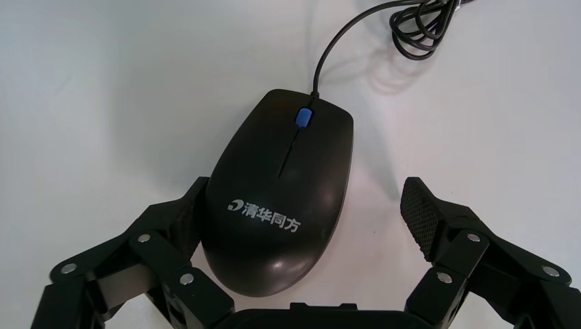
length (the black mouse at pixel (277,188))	9.6 centimeters
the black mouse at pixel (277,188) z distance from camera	12.0 centimeters
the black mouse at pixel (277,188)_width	5.7 centimeters
